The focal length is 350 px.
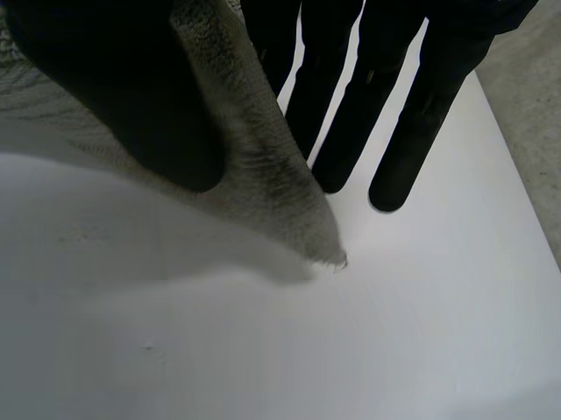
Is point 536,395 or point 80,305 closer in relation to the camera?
point 80,305

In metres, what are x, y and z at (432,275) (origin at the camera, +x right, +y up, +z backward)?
(0.107, -0.047, -0.238)

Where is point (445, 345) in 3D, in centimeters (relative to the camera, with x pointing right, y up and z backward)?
(10.9, -8.9, -22.1)

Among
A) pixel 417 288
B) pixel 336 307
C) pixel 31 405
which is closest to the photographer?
pixel 31 405

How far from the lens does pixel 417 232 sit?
0.799 feet

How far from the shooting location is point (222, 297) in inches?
5.38

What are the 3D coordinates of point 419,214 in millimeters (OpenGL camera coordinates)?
(104, -6, -253)

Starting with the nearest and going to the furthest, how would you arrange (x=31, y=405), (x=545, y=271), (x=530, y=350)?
(x=31, y=405) → (x=530, y=350) → (x=545, y=271)

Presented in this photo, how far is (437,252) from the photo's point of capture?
0.828ft

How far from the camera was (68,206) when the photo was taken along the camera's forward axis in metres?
0.12

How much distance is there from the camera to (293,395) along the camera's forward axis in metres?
0.14

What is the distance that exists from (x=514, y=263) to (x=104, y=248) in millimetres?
372

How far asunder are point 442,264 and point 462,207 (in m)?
0.08

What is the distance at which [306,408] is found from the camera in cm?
14.4

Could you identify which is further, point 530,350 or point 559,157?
point 559,157

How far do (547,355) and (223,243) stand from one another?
347 millimetres

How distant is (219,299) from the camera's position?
136 millimetres

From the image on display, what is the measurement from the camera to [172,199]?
137 millimetres

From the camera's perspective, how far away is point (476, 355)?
0.24m

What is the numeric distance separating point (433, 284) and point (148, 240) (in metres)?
0.19

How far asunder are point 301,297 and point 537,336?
0.971 feet

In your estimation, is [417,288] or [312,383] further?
[417,288]

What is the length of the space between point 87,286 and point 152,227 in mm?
29
